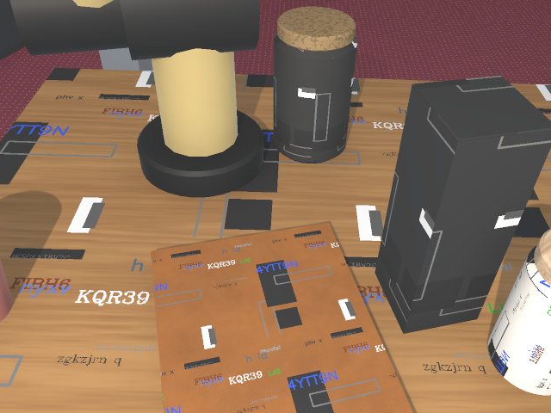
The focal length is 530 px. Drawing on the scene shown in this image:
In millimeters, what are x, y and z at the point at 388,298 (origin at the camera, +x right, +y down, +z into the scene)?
(98, 80, 456)

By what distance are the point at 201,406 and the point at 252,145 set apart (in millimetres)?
286

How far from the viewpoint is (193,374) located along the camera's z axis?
1.297ft

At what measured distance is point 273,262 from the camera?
1.570 ft

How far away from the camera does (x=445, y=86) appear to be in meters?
0.352

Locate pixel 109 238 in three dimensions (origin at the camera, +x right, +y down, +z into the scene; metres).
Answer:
(-0.159, 0.031, 0.516)

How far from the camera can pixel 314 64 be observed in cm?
52.0

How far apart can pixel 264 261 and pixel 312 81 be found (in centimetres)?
19.0

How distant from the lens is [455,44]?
7.652 feet

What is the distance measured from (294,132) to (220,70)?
0.113 meters

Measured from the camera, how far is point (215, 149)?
55.7 cm

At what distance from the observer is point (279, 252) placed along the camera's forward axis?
1.602 feet

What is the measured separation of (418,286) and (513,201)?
93mm

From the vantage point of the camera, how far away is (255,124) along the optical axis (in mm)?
604

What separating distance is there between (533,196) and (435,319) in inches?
9.01

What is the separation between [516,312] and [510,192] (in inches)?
3.46

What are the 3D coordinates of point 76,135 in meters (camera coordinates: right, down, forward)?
(-0.238, -0.085, 0.645)

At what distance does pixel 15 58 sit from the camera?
216.7cm
